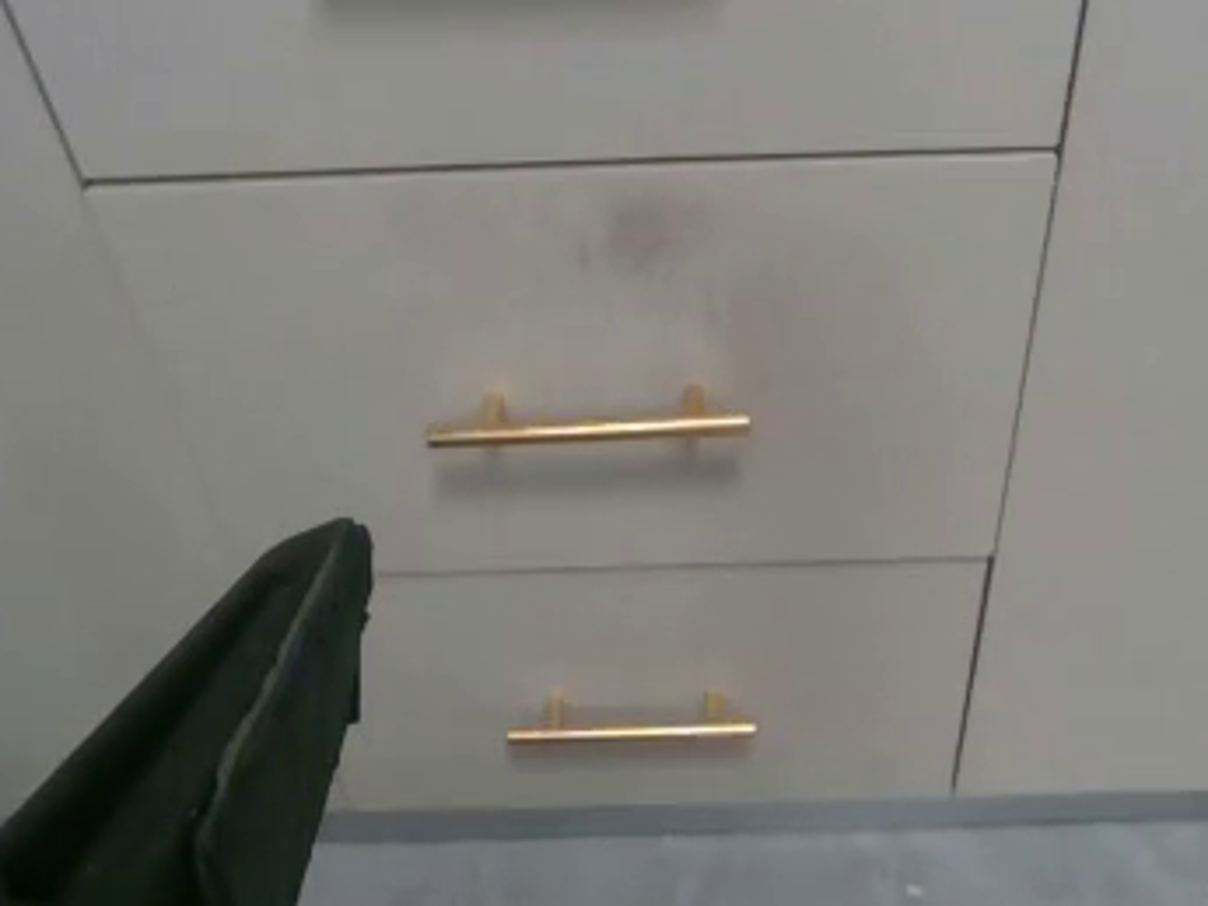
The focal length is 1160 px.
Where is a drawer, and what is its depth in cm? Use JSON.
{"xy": [807, 288], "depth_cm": 52.2}
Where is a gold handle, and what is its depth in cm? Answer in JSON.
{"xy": [698, 421], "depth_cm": 54.4}
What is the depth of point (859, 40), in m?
0.448
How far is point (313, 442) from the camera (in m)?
0.571
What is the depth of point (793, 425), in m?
0.574
